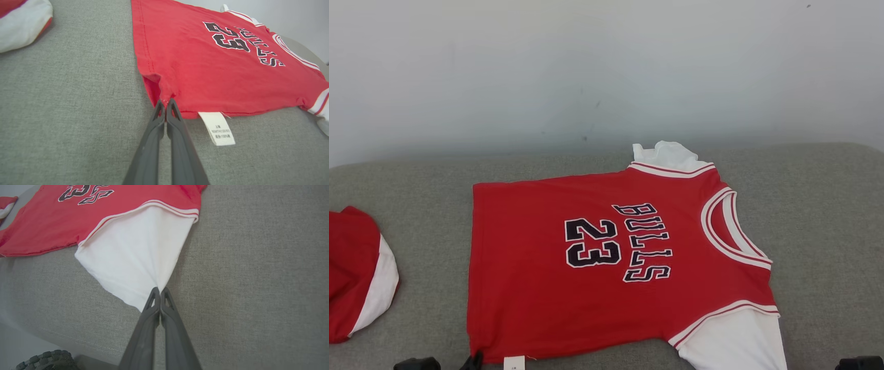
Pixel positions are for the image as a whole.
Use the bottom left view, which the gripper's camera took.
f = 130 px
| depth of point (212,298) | 0.117 metres |
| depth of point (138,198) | 0.159 metres |
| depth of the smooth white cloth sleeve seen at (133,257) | 0.137 metres |
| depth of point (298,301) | 0.101 metres |
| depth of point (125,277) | 0.135 metres |
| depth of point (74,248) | 0.183 metres |
